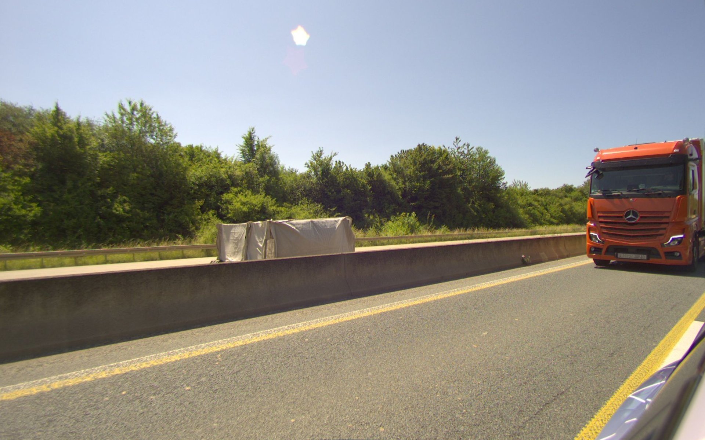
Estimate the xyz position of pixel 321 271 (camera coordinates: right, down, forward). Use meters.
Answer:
(-0.50, 1.01, 6.89)

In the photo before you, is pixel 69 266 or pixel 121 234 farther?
pixel 121 234

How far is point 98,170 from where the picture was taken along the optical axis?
2503 cm

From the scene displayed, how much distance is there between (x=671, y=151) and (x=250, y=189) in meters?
27.4

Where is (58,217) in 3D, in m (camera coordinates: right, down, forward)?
(-17.54, 0.10, 22.07)

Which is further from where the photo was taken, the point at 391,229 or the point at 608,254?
the point at 391,229

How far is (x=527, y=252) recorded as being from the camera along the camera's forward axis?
41.3ft

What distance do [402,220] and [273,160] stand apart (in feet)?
49.4

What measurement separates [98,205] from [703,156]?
30.5 meters

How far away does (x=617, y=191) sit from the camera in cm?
1096

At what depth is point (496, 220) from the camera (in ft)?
185

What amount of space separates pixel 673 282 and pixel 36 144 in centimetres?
3306

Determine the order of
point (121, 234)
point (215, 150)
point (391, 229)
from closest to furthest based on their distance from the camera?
point (121, 234), point (215, 150), point (391, 229)

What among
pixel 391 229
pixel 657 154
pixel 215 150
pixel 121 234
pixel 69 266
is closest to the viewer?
pixel 657 154

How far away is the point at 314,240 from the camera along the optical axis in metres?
9.81

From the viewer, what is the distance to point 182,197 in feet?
95.0

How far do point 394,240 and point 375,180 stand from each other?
11.9 metres

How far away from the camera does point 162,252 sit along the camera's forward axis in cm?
2184

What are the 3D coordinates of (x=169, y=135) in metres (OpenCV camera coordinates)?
(-14.15, -6.18, 28.95)

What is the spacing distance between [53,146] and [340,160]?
2529 centimetres

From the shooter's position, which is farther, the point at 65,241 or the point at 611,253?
the point at 65,241

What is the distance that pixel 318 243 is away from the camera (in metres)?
9.91

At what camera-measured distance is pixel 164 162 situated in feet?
91.2
